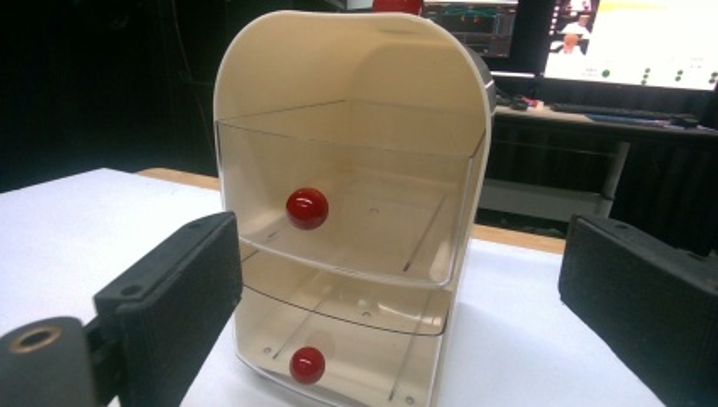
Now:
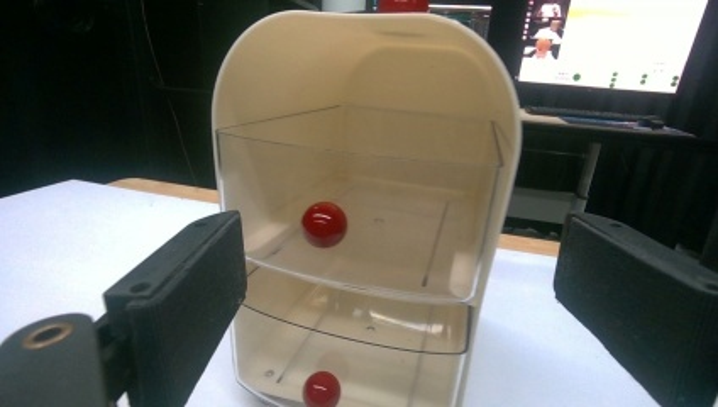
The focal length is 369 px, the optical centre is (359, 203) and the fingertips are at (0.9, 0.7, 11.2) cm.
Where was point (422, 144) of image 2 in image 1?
[422, 139]
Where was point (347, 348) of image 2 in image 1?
[343, 331]
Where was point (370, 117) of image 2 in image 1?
[373, 112]
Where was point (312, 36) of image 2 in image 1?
[310, 33]
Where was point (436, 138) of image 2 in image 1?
[436, 132]
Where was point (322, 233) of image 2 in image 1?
[304, 216]
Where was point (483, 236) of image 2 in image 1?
[456, 224]
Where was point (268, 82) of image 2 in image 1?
[269, 76]
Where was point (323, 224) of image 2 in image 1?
[305, 208]
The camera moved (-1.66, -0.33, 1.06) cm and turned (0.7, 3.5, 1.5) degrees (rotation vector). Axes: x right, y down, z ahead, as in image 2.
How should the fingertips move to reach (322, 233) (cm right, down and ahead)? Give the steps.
Same point in image 1: (304, 216)
Lens distortion: small
Without the rotation = (304, 216) rotated by (-0.7, -3.5, -1.5) degrees = (281, 222)
Shift in x = 281 - 322 = -41 px
Pixels from centre = 281 - 359 = -78 px
Depth = (focal length * move right - pixels from centre * move ahead) / shift = (369 * (-1.66) - (-78) * 1.06) / (-41) = (-612.54 - (-82.68)) / (-41) = -529.86 / (-41) = 12.9 cm
Right of the camera = (x - centre x) * depth / focal length = (322 - 359) * 12.9 / 369 = -1.3 cm
Down from the camera = (y - centre y) * depth / focal length = (233 - 203) * 12.9 / 369 = 1.0 cm
Offset = (right, down, depth) - fingertips = (-1.3, 1.0, 12.9) - (0.9, 0.7, 11.2) = (-2.2, 0.3, 1.7) cm
If I closed now, would that point be between the fingertips? maybe
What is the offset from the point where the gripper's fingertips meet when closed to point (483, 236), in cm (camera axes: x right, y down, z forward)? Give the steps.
Same point in image 1: (456, 224)
Lens distortion: small
Without the rotation = (456, 224) rotated by (-0.7, -3.5, -1.5) degrees = (433, 226)
Shift in x = 433 - 483 = -50 px
Pixels from centre = 433 - 359 = 74 px
Depth = (focal length * move right - pixels from centre * move ahead) / shift = (369 * (-1.66) - 74 * 1.06) / (-50) = (-612.54 - 78.44) / (-50) = -690.98 / (-50) = 13.8 cm
Right of the camera = (x - centre x) * depth / focal length = (483 - 359) * 13.8 / 369 = 4.6 cm
Down from the camera = (y - centre y) * depth / focal length = (236 - 203) * 13.8 / 369 = 1.2 cm
Offset = (right, down, depth) - fingertips = (4.6, 1.2, 13.8) - (0.9, 0.7, 11.2) = (3.7, 0.5, 2.6) cm
If I closed now, would that point be between the fingertips? no
